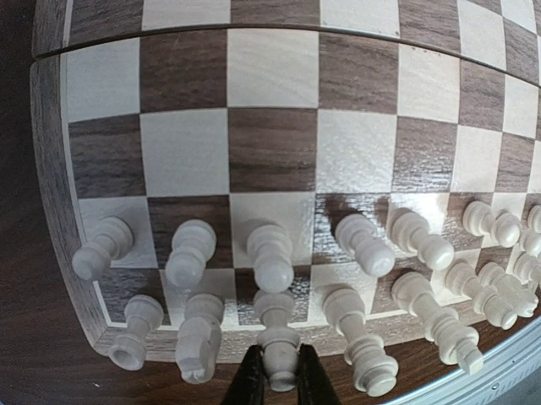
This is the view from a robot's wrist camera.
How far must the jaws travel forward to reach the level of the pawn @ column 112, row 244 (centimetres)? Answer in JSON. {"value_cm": 1.2}
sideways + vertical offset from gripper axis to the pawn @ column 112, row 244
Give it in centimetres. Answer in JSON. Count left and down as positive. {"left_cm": 6.0, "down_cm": -4.0}
